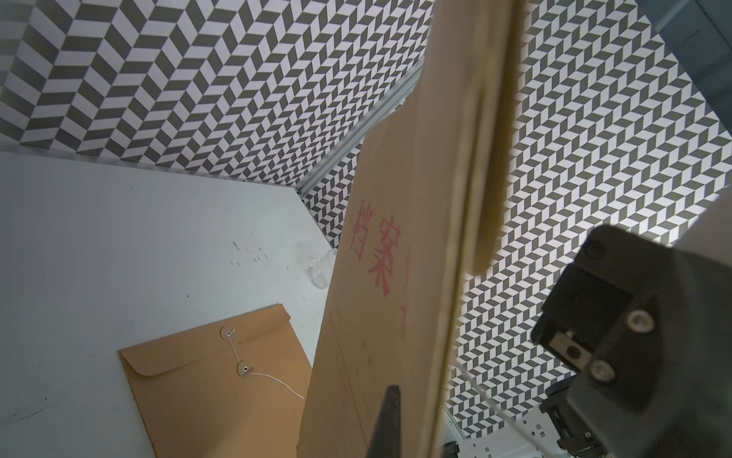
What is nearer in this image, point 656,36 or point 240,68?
point 240,68

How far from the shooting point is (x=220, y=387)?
34.2 cm

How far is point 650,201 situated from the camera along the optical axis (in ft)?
1.931

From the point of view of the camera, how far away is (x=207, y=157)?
0.519 m

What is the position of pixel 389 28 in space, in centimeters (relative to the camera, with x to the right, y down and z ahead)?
(1.1, -40.9, 52.0)

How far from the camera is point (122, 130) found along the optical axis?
0.390 meters

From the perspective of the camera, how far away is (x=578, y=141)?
0.615 meters

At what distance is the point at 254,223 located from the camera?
568 mm

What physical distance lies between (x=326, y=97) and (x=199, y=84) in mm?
252

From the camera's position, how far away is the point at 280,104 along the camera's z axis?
517mm

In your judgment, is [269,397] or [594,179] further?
[594,179]

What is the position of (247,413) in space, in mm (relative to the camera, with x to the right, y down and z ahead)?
(-187, 217, 348)

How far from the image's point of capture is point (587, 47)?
0.592 metres

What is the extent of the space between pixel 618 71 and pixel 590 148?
0.535ft

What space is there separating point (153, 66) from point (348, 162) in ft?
1.580

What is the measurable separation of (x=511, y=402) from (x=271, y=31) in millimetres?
977

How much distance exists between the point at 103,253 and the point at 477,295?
752 mm

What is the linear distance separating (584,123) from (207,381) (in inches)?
34.45

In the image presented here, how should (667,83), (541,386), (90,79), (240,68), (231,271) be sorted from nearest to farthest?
(90,79)
(240,68)
(231,271)
(667,83)
(541,386)

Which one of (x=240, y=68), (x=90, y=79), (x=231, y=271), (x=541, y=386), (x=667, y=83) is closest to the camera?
(x=90, y=79)

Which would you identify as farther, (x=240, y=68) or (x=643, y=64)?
(x=643, y=64)

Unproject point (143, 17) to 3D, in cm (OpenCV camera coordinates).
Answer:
(-28.7, -25.2, 30.6)

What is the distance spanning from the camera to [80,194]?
0.359m
